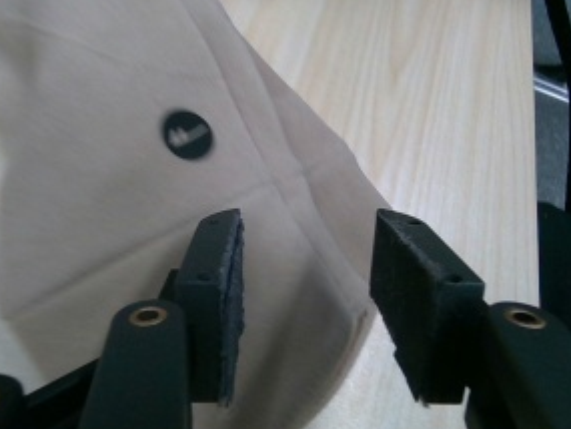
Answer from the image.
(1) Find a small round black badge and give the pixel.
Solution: 189,137
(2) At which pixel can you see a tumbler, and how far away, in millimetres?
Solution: I don't see a tumbler.
